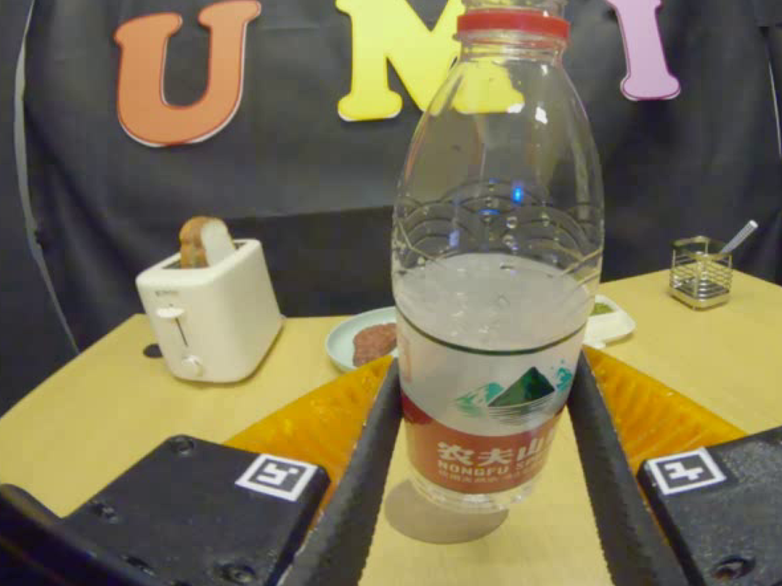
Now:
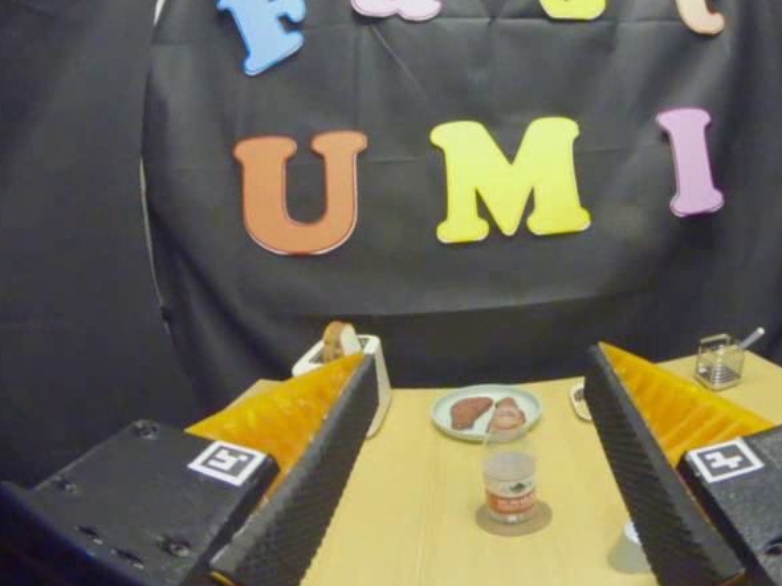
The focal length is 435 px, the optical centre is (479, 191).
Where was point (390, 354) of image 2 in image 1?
[276, 266]
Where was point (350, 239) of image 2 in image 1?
[233, 120]
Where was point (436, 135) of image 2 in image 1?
[343, 1]
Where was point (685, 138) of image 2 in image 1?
[634, 18]
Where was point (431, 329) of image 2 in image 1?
[328, 233]
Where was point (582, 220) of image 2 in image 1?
[515, 99]
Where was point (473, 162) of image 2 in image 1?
[385, 27]
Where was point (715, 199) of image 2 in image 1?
[670, 86]
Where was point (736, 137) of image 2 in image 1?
[690, 28]
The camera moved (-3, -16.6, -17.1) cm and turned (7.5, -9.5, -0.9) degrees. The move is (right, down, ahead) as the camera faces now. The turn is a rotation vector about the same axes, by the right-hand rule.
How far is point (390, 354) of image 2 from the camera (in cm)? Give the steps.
Match in image 1: (276, 266)
Lens distortion: too large to triangulate
Depth ≈ 84.7 cm
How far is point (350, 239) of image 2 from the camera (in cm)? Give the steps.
Match in image 1: (233, 120)
Lens distortion: too large to triangulate
Depth ≈ 88.3 cm
